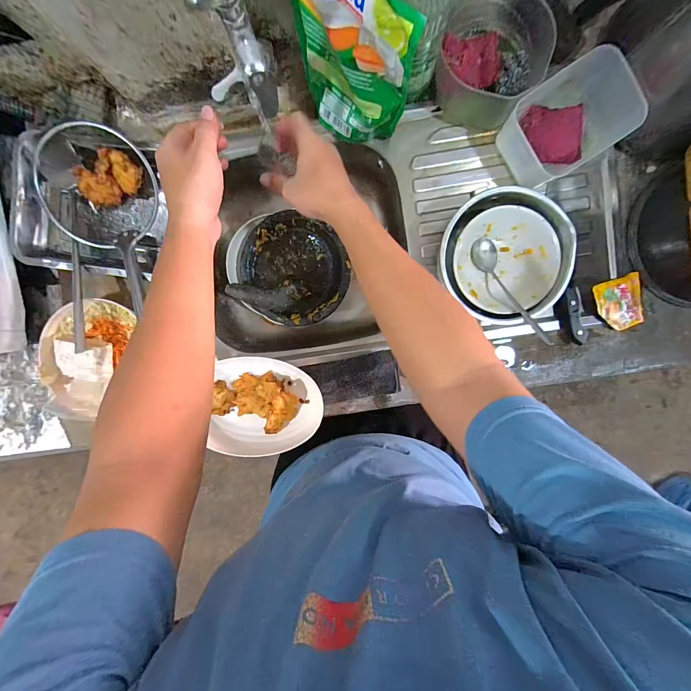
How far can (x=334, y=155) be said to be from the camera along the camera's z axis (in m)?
0.349

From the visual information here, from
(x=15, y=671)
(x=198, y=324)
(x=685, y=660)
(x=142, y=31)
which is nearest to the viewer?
(x=685, y=660)

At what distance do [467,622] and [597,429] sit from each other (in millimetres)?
1532

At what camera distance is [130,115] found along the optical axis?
53.8 centimetres

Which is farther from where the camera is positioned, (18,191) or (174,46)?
(18,191)

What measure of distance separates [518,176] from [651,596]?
0.538 m

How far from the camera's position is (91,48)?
394 mm

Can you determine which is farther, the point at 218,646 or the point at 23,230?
the point at 23,230

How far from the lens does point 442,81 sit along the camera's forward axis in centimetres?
48.1

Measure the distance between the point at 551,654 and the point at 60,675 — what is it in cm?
23.5

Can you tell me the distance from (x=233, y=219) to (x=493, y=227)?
1.615 ft

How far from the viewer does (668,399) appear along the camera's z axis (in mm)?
1329

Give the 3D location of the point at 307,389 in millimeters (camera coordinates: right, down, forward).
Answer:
(-64, 75, 544)

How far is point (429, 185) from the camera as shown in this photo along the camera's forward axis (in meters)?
0.536

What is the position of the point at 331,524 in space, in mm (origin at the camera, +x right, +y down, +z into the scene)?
(-12, 148, 265)

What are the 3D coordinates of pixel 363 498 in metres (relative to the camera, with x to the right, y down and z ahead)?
(0.018, 0.145, 0.304)

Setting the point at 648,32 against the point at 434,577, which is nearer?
the point at 434,577

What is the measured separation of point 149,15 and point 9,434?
2.292ft

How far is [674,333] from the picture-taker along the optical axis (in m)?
0.543

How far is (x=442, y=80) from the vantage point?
1.576ft

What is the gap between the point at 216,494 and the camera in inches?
56.98

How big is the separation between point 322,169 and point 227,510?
150.4 centimetres

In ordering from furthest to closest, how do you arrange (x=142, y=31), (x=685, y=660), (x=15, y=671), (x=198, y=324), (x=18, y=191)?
1. (x=18, y=191)
2. (x=142, y=31)
3. (x=198, y=324)
4. (x=15, y=671)
5. (x=685, y=660)
